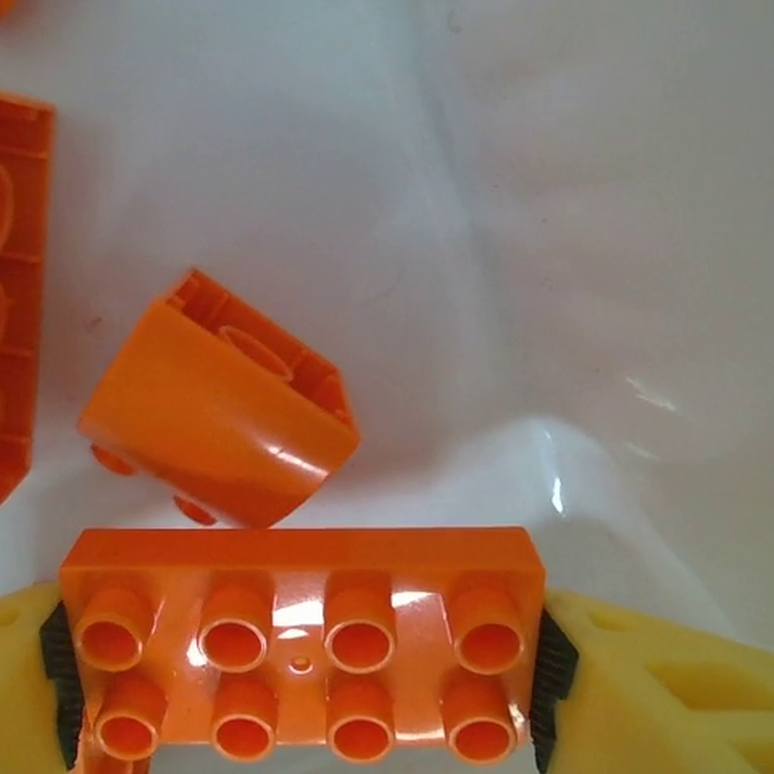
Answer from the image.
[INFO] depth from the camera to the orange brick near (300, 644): 8.2cm
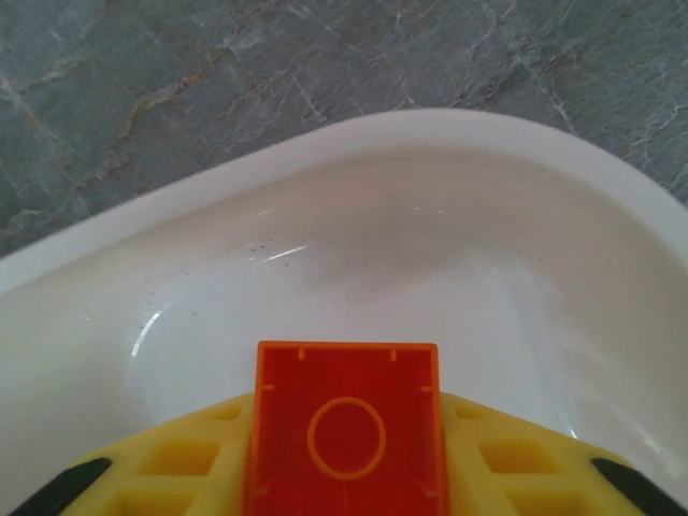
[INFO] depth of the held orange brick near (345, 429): 7.8cm
